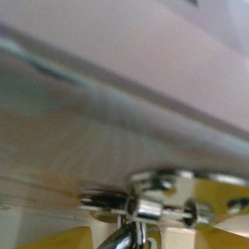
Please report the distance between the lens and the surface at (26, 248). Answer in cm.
7 centimetres
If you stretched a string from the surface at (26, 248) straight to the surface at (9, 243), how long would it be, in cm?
2 centimetres
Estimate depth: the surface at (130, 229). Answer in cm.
8 centimetres
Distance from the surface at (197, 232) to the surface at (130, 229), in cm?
2 centimetres
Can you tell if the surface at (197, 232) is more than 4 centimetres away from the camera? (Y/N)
Y
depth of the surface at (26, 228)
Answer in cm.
9 centimetres
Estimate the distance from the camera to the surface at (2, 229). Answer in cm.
9 centimetres
